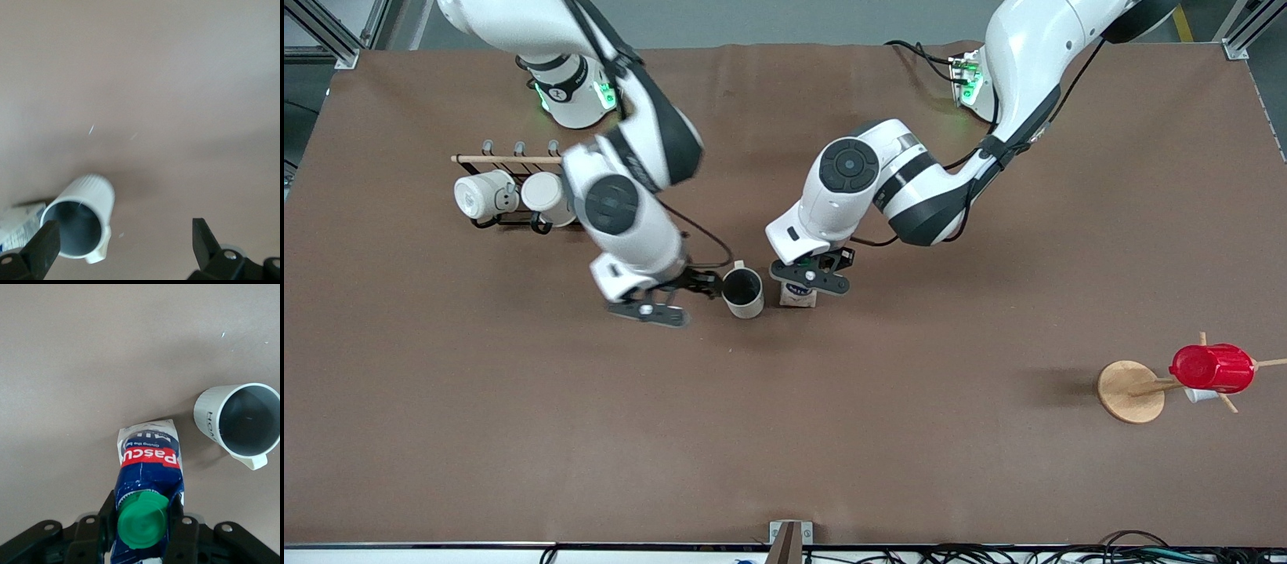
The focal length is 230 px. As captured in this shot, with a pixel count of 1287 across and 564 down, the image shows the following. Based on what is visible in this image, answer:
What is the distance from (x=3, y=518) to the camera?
340 mm

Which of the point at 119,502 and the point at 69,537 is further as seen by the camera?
the point at 119,502

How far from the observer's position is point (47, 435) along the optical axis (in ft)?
1.062

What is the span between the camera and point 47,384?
0.313 m

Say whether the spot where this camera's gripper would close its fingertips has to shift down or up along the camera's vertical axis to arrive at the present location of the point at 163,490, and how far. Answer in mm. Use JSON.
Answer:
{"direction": "up", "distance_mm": 21}

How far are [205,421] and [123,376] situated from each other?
0.127 metres

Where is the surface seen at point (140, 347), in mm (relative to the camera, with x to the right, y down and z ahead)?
(1, -104, 309)

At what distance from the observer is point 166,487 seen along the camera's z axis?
144 mm

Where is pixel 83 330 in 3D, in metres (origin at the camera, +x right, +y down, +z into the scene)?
(-0.073, -0.123, 0.304)

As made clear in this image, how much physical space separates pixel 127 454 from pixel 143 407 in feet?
0.526

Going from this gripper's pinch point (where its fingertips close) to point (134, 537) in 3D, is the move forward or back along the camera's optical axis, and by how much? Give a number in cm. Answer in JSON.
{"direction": "back", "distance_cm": 3.8}

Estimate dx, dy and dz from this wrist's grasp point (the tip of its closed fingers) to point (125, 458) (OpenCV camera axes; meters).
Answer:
(-0.014, -0.039, 0.004)

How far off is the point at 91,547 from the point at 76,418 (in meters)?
0.248

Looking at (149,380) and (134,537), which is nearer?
(134,537)

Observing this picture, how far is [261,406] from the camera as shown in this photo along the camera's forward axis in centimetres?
27.4

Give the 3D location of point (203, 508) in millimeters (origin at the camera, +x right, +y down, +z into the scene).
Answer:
(102, 136, 352)

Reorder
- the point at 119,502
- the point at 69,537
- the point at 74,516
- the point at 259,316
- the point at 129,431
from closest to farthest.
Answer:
the point at 69,537 < the point at 119,502 < the point at 129,431 < the point at 259,316 < the point at 74,516

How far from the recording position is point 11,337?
302 mm

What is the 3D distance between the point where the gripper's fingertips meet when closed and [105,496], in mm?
190

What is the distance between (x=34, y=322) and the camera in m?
0.300

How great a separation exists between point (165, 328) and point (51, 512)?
1.021 ft

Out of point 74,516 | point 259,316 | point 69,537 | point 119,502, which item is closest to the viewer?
point 69,537

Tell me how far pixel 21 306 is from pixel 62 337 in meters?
0.060

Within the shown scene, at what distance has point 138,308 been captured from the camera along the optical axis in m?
0.302

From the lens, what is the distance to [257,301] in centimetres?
30.5

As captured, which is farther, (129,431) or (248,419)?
(248,419)

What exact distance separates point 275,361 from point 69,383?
0.977 ft
